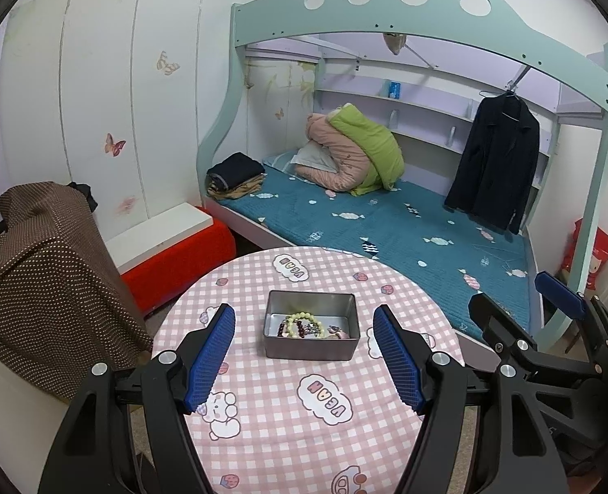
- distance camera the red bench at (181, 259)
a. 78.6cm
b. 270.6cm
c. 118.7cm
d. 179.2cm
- c.
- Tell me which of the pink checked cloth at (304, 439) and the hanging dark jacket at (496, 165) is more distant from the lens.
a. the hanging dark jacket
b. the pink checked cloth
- a.
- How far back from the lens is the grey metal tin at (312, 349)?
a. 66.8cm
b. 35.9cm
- b.
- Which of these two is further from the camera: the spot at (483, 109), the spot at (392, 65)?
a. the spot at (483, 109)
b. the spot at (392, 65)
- b.
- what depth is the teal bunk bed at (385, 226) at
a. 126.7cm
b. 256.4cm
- a.
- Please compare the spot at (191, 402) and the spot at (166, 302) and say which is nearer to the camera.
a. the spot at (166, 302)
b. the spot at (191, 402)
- b.
